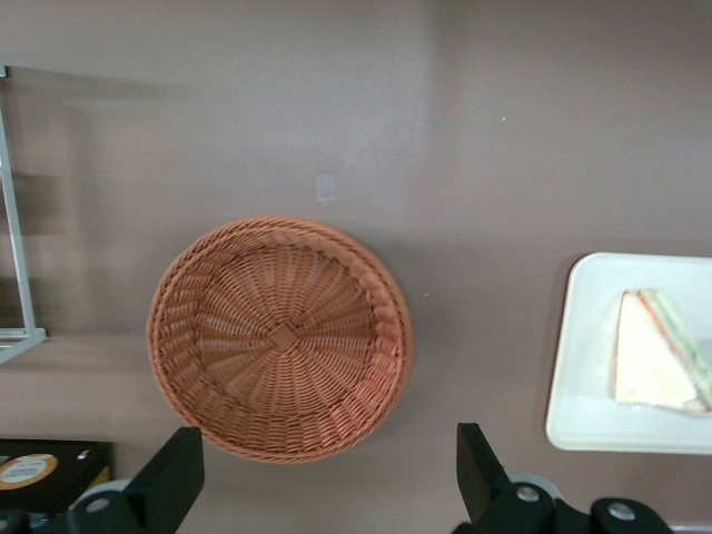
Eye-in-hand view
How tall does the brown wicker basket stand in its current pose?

0.059 metres

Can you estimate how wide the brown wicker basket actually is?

0.293 metres

